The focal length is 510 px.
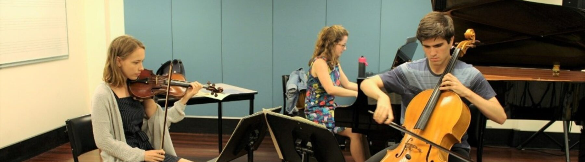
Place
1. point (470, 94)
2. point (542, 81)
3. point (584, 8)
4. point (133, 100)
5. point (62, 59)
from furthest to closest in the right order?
point (62, 59), point (584, 8), point (542, 81), point (133, 100), point (470, 94)

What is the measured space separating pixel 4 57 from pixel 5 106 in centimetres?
40

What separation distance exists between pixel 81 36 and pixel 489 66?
12.7ft

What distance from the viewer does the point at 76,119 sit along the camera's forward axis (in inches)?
102

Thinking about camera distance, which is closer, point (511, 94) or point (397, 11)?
point (511, 94)

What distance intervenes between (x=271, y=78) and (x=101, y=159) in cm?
180

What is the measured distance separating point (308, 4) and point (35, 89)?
2.62 meters

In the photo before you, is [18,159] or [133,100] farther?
[18,159]

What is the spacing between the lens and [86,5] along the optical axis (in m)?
5.13

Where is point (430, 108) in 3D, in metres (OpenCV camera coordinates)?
(0.57, 0.11, 2.09)

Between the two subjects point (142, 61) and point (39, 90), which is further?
point (39, 90)

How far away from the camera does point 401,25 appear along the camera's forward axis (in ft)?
16.3

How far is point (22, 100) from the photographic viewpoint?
4340 millimetres

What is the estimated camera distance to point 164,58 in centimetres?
520

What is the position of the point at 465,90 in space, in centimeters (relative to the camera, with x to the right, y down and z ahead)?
(72, 4, 211)

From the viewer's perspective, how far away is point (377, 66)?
5.06 metres

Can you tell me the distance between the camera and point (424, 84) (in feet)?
7.83

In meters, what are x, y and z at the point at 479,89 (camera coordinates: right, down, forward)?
(0.84, 0.04, 2.28)

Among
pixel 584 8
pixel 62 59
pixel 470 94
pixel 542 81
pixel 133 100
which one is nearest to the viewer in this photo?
pixel 470 94

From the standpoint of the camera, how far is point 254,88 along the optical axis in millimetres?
5266

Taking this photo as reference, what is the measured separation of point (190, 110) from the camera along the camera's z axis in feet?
17.5

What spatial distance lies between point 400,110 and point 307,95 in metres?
0.98

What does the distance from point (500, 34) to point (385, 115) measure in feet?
6.19
